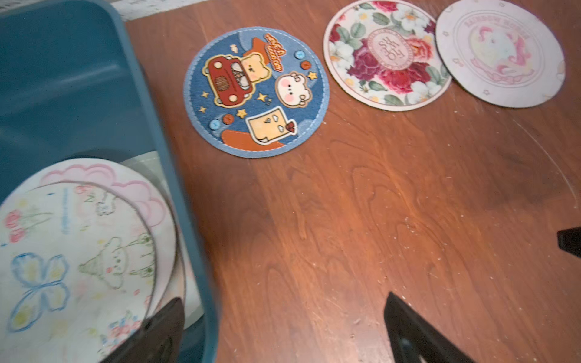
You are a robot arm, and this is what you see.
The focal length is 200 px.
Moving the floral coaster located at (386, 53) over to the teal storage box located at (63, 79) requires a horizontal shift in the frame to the left.
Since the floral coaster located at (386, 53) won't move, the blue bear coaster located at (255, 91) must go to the right in the image to meet it.
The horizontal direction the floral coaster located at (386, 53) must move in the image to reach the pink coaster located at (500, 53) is right.
